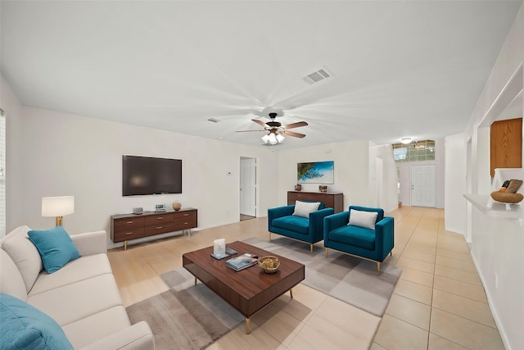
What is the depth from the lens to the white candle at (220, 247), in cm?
257.0
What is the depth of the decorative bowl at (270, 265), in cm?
214.5
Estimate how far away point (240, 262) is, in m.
2.362
